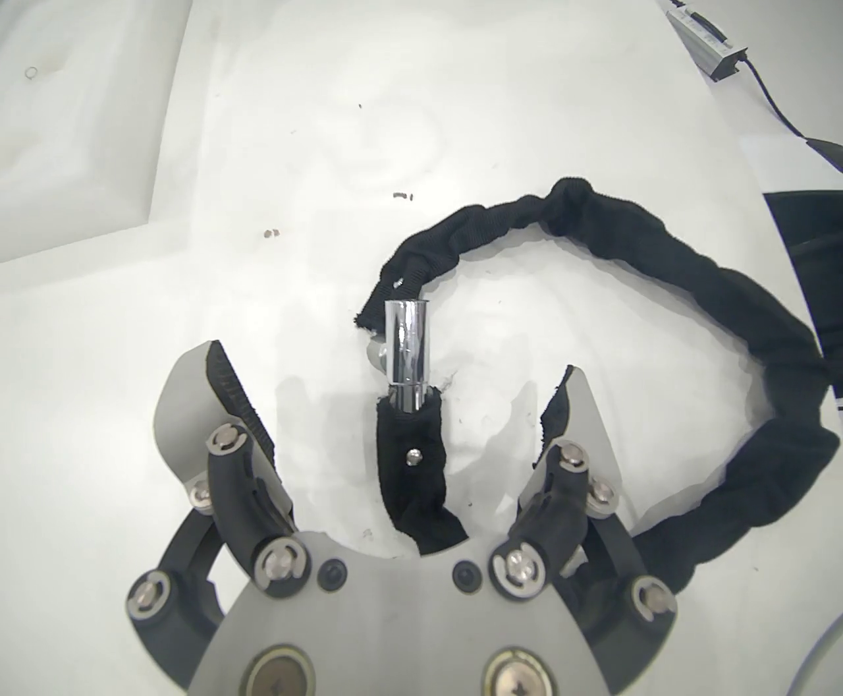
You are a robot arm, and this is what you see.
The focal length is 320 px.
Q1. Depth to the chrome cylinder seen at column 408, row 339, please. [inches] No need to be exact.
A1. ~5in

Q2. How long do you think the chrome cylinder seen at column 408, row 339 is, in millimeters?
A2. ~43mm

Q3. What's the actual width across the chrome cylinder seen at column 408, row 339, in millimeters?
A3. ~16mm

